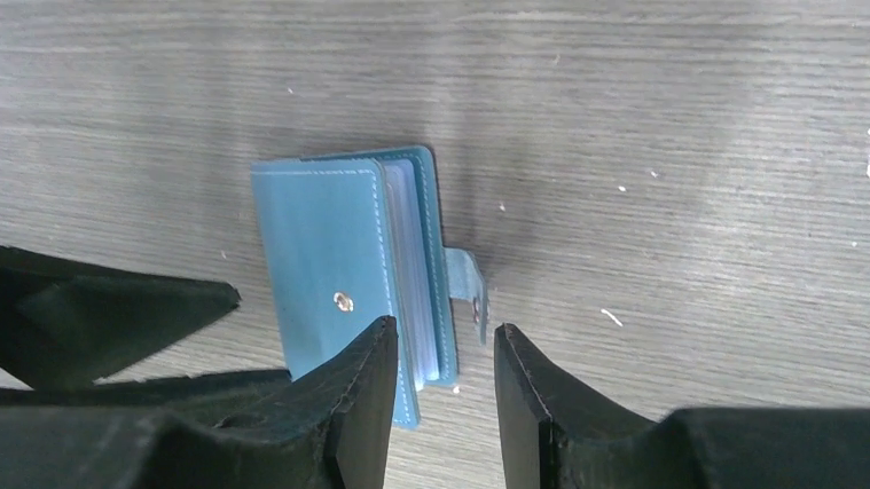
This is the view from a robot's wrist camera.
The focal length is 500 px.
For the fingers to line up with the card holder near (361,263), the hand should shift 0.031m to the left.
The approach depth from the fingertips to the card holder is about 0.036m.
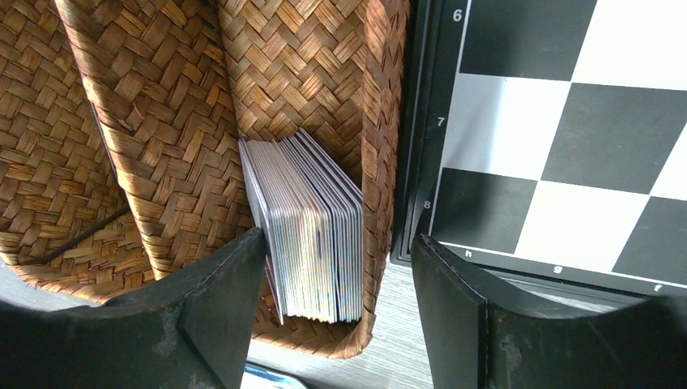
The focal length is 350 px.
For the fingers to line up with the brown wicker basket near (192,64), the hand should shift 0.066m to the left.
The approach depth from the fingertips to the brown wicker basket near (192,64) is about 0.063m.
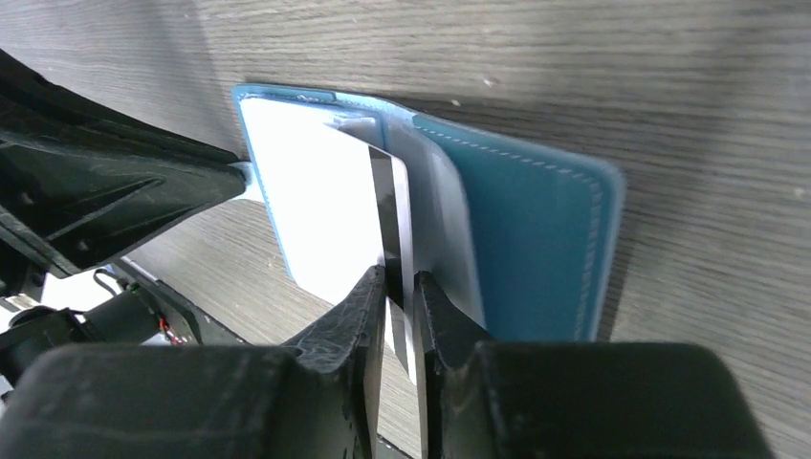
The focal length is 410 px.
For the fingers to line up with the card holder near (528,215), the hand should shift 0.035m to the right.
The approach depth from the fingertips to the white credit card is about 0.029m.
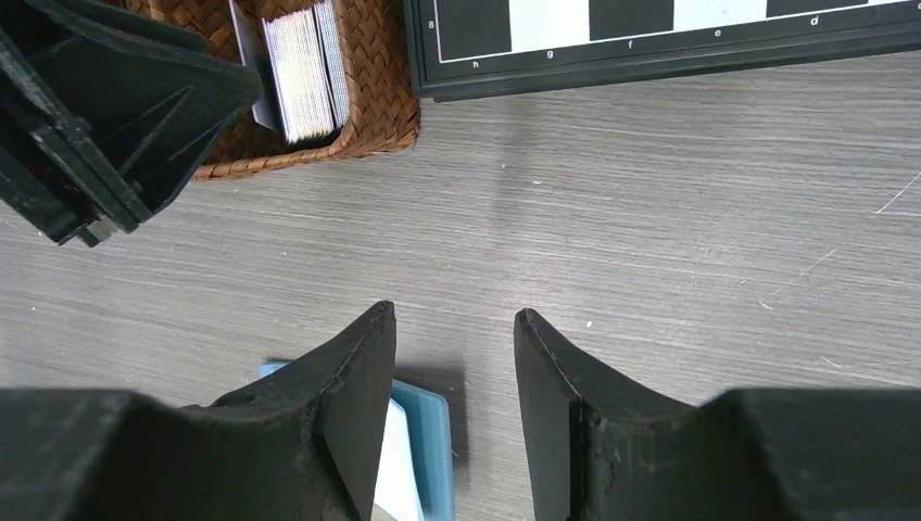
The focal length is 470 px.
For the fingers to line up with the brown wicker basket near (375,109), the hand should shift 0.038m to the left.
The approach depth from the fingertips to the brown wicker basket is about 0.110m.
